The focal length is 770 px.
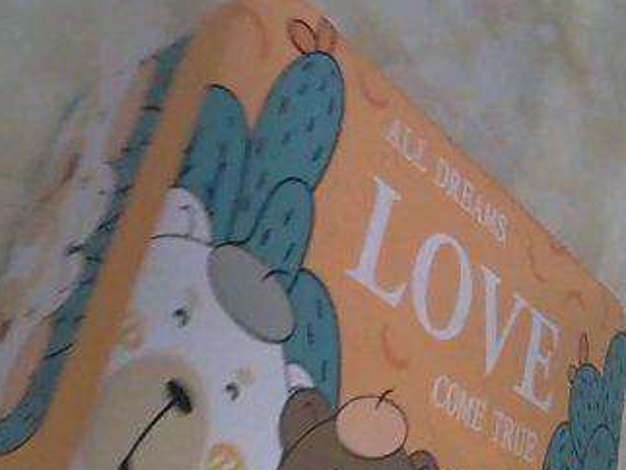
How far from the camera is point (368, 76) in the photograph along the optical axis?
0.566 ft

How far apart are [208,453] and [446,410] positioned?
6.9cm

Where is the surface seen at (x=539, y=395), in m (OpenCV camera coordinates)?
(0.059, 0.043, 0.208)

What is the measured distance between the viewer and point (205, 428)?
5.03 inches

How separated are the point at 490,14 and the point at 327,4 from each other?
112 mm

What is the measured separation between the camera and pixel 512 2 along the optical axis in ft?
1.246

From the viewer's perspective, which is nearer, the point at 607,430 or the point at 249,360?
the point at 249,360

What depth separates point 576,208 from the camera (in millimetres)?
400

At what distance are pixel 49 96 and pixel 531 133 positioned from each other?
0.818ft

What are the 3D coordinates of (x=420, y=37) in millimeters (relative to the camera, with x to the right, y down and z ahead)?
(43, -80, 322)

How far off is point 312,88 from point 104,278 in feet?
0.193

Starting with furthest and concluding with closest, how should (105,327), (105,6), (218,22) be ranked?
1. (105,6)
2. (218,22)
3. (105,327)

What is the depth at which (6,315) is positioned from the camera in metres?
0.159

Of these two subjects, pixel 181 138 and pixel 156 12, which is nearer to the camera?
pixel 181 138

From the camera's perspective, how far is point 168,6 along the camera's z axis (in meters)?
0.228

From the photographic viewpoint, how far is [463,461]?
180mm

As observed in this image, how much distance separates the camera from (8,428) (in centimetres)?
13.0

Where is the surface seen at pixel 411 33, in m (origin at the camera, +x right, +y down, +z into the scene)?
(0.038, -0.080, 0.316)

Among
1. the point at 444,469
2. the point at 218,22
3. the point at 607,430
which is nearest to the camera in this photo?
the point at 218,22

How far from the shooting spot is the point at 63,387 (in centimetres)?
12.3

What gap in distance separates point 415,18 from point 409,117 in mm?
152

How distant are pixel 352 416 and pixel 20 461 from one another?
2.60 inches
